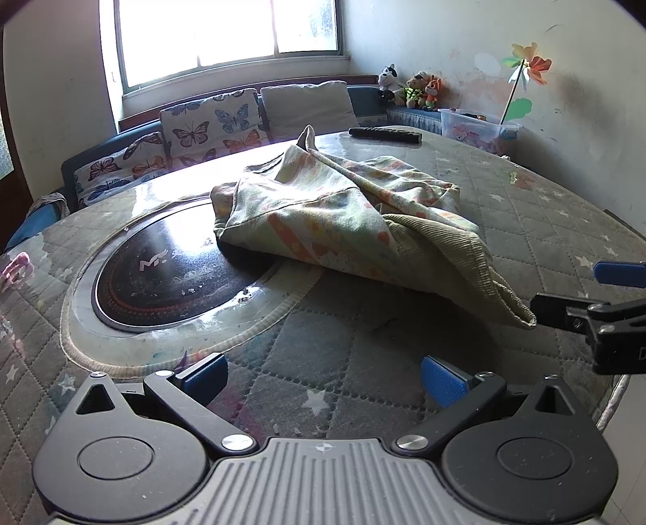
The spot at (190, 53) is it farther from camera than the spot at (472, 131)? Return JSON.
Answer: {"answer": true}
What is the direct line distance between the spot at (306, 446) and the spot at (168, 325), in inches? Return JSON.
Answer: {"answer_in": 7.7}
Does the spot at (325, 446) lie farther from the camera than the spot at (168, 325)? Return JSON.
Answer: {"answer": false}
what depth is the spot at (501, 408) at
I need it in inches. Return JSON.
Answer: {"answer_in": 3.2}
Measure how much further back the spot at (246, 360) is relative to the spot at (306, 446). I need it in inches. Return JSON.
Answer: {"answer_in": 5.1}
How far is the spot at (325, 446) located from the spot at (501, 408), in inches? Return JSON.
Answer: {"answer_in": 2.4}
